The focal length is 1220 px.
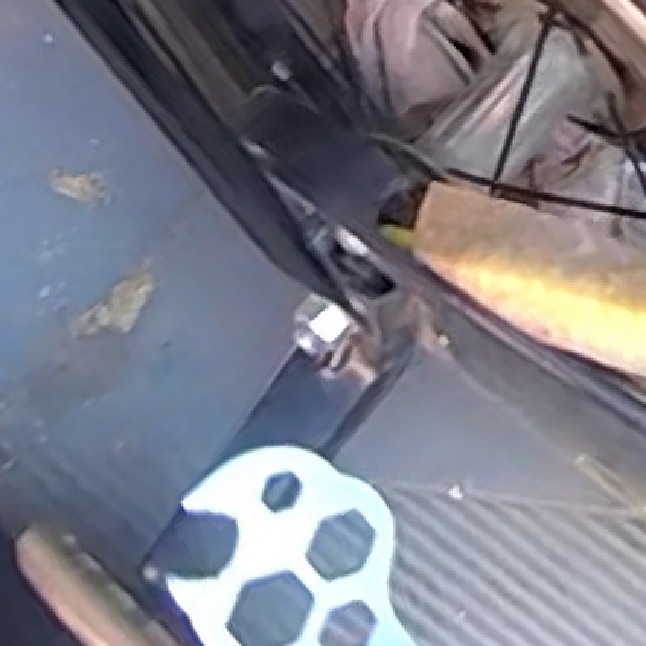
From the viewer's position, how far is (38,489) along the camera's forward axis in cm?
50.3

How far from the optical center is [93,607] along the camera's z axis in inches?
14.99

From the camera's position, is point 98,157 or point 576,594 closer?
point 576,594

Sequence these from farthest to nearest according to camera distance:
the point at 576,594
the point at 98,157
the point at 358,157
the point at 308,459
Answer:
the point at 98,157
the point at 576,594
the point at 358,157
the point at 308,459

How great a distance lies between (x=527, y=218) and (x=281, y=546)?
0.301ft

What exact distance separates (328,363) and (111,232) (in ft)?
0.617

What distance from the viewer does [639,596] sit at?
476 mm

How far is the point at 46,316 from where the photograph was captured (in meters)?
0.521

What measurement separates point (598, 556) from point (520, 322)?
0.234 metres

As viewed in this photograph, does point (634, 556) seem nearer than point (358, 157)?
No

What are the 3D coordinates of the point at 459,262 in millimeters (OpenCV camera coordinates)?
(32, -14, 282)

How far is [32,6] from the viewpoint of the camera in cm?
56.3

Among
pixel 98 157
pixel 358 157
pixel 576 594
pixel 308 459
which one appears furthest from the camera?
pixel 98 157

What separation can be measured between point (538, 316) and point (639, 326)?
29 mm

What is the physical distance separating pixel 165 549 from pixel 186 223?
16.5 cm

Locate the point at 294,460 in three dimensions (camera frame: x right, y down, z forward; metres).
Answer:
(-0.005, 0.027, 0.242)

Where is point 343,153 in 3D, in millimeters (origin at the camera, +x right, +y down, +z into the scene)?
(5, -43, 305)

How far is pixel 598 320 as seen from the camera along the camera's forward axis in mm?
251

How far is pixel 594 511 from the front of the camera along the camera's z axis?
0.486m

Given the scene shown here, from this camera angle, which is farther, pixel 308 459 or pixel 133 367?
pixel 133 367

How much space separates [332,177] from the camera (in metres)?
0.305

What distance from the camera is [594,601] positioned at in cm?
47.7

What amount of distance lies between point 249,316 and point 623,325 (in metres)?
0.287
